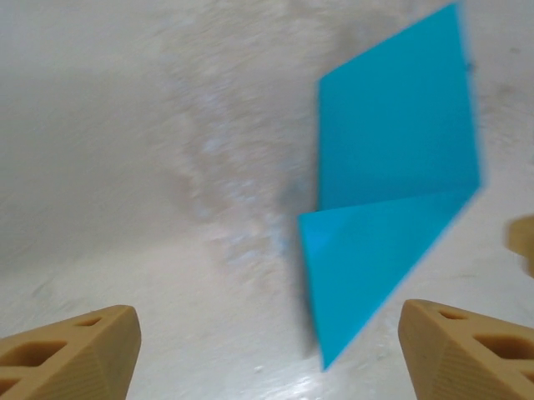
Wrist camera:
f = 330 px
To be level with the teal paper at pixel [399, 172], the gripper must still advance 9.1 cm.
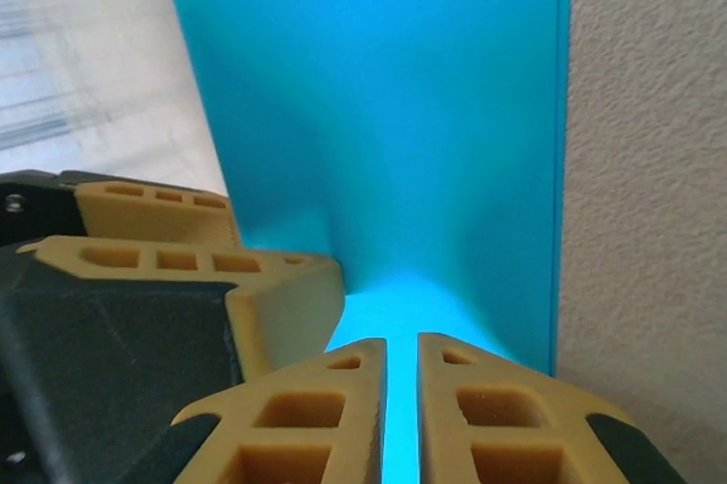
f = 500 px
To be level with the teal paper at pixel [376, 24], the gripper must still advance 1.6 cm.
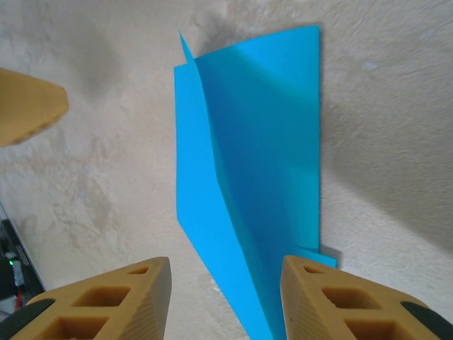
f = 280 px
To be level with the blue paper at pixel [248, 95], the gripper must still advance 7.8 cm.
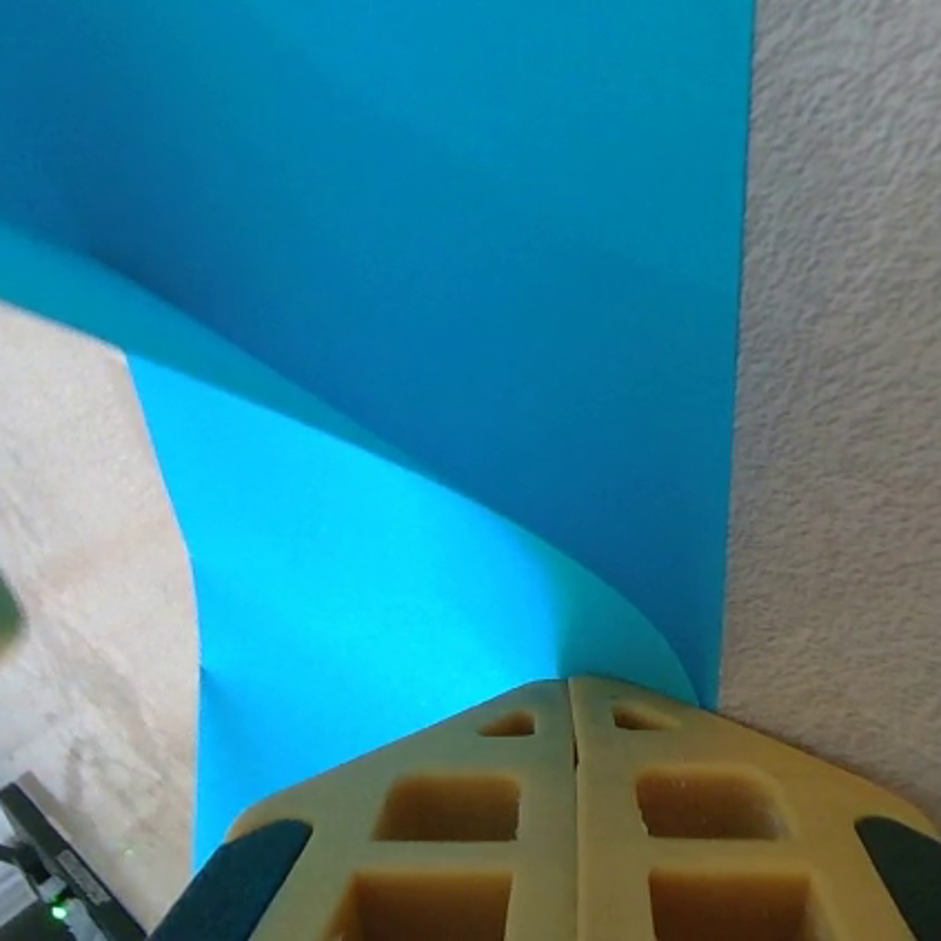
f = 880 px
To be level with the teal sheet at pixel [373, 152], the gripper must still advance 0.8 cm.
